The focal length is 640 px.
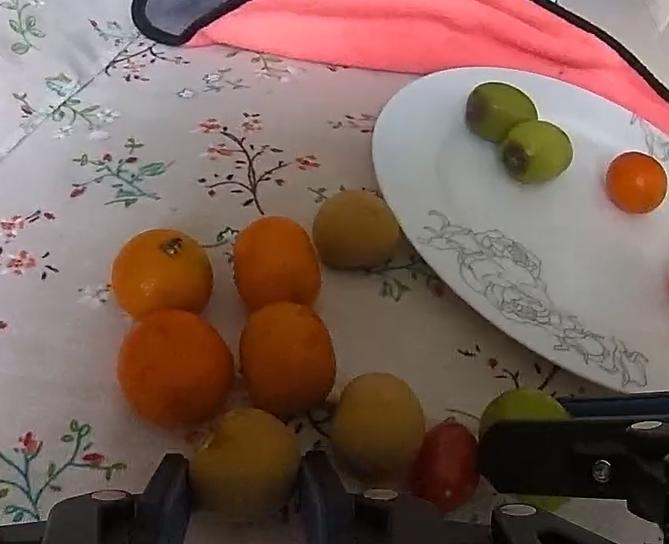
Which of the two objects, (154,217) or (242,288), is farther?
(154,217)

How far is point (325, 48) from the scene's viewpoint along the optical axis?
0.32 meters

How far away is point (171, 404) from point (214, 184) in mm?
107

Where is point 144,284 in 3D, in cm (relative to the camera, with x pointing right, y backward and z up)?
(-5.6, -18.1, -0.3)

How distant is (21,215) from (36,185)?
0.059ft

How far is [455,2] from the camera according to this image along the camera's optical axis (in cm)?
33.1

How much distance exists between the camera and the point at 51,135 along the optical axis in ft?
0.83

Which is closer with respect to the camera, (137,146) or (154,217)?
(154,217)

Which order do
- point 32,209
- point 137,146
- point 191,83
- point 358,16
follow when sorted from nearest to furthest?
1. point 32,209
2. point 137,146
3. point 191,83
4. point 358,16

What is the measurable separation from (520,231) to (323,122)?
0.10 meters

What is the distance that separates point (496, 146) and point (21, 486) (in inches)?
9.55

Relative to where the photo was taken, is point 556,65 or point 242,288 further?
point 556,65

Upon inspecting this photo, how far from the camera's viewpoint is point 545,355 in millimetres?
198

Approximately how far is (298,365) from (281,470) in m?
0.04

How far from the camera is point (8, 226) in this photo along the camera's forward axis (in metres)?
0.21

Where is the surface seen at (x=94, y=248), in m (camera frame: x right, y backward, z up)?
(-0.083, -0.212, 0.009)

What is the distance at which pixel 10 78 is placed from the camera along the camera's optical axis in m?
0.25

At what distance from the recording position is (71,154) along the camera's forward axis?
9.63 inches

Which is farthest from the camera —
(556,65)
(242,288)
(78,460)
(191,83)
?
(556,65)

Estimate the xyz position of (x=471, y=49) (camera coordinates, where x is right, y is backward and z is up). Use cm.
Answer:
(7.8, -33.4, 12.3)

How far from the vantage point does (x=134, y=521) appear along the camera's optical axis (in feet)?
0.32

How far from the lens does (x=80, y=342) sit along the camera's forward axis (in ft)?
0.61

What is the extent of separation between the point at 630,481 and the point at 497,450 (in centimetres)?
4.1
